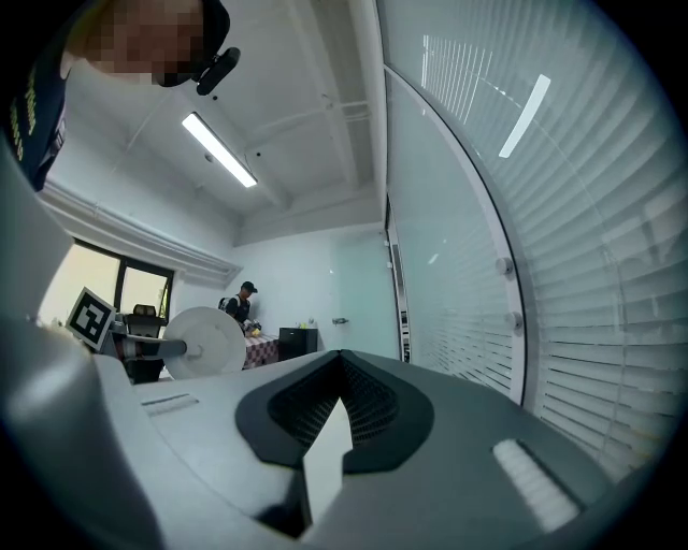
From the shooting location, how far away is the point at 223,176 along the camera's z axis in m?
2.245

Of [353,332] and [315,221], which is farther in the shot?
[315,221]

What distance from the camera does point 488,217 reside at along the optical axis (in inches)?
9.71

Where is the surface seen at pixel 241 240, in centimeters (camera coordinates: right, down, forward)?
(-225.0, -68.6, 318.7)

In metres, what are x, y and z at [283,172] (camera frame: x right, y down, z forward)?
(-1.076, -1.767, 2.531)

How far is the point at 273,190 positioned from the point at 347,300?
2347mm

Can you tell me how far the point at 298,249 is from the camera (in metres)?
2.755

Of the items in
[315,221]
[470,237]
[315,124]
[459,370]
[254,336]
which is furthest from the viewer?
[315,221]

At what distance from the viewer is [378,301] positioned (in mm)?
2233

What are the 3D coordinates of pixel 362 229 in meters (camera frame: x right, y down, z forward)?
(0.318, -0.693, 2.613)

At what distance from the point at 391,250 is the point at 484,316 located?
84.64 inches

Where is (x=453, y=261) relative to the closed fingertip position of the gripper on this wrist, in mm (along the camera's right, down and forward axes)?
(350, -83, 344)

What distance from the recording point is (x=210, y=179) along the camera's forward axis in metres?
2.211

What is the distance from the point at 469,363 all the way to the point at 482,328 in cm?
13.8

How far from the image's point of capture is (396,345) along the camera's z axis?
2047 mm

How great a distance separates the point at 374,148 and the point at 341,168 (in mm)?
798

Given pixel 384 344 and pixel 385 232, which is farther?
pixel 385 232

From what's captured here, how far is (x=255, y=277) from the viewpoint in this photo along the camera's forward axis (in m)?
2.810

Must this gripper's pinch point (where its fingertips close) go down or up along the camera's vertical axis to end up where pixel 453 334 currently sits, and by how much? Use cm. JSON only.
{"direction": "down", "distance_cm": 16.6}

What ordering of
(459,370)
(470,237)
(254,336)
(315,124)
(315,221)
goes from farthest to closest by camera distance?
(315,221) > (254,336) > (315,124) > (459,370) > (470,237)

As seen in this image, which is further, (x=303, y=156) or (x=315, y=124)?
(x=303, y=156)

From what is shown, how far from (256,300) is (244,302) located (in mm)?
303

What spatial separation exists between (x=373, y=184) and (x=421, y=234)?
259.0 cm

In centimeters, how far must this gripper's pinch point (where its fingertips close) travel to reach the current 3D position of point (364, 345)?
228.2

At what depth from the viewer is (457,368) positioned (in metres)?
0.426

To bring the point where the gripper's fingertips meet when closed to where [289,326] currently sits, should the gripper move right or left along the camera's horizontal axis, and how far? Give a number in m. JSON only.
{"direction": "left", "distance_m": 0.855}

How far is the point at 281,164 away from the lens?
2369 mm
